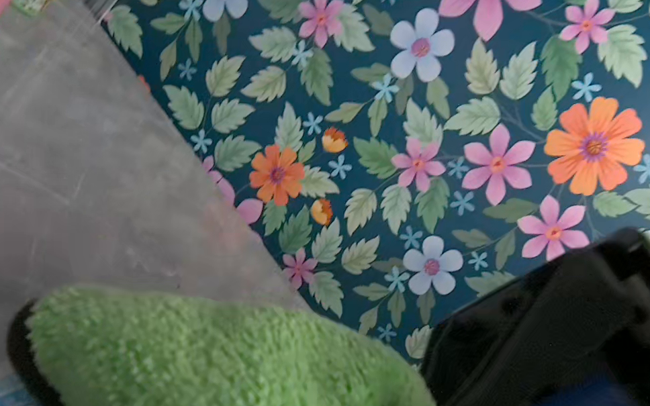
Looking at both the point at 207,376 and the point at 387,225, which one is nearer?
the point at 207,376

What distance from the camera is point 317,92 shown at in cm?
68.4

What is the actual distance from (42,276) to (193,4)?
52.8 centimetres

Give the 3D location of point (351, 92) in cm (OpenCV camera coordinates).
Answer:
(3.5, -14.2, 67.7)

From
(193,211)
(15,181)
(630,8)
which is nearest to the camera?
(15,181)

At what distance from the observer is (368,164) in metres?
0.68

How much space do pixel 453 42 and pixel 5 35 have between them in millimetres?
524

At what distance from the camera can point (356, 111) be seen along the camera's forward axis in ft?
2.22

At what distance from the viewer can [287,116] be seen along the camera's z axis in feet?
2.27

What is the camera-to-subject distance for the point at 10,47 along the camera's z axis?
43.5 centimetres

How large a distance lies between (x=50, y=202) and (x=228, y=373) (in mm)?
329

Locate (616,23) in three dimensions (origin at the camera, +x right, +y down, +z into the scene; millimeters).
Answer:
(365, -205, 624)

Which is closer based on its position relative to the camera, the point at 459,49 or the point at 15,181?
the point at 15,181

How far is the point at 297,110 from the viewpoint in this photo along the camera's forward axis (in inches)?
27.16

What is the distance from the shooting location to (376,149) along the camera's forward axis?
676 mm

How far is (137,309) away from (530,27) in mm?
675

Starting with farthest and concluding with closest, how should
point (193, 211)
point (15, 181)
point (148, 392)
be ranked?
point (193, 211) > point (15, 181) > point (148, 392)

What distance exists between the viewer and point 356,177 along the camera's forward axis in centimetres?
68.2

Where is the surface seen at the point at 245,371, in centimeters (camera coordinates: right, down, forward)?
(-1.4, 2.7, 7.3)

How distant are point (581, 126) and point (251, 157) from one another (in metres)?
0.46

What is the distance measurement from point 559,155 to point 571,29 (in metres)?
0.15

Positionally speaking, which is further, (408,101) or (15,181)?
(408,101)

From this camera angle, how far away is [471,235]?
0.66 metres
